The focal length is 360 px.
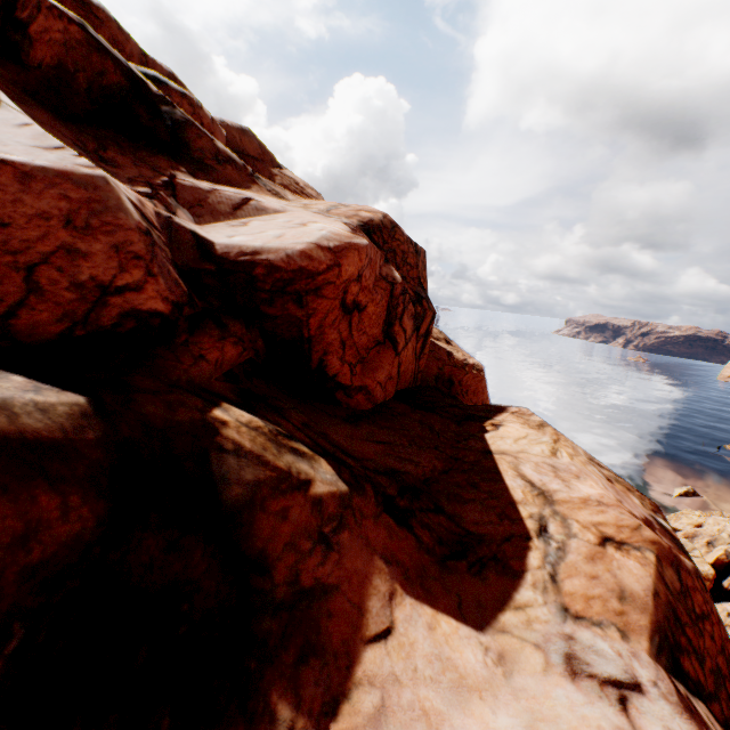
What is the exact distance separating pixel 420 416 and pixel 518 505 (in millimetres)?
4577

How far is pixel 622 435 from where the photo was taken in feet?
199

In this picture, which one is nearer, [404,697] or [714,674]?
[404,697]

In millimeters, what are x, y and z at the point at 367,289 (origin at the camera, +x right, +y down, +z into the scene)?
(96, -2567, 12352)

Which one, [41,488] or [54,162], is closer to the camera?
[41,488]

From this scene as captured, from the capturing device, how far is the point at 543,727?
555 cm

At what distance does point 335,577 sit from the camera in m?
6.57

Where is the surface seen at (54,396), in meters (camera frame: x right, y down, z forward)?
(-4.31, 0.44, 5.06)

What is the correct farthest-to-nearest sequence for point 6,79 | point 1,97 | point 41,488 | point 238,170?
point 238,170 > point 6,79 > point 1,97 > point 41,488

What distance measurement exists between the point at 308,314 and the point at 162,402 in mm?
4814

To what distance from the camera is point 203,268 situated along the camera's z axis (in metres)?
9.79

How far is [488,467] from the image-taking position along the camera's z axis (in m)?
10.5

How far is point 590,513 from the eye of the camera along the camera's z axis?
9055 millimetres

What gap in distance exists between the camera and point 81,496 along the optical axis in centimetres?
467

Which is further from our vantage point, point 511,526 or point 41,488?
point 511,526

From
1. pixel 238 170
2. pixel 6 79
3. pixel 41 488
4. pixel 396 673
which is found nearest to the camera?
pixel 41 488

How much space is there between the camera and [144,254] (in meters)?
7.81

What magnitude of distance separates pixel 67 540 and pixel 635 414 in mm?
90462

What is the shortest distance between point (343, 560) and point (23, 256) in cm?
822

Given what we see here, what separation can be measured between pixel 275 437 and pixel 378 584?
345 centimetres

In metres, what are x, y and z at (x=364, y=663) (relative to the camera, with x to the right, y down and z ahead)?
(-0.01, 4.76, 5.82)

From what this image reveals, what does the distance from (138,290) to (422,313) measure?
11.5 meters

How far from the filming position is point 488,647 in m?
6.43
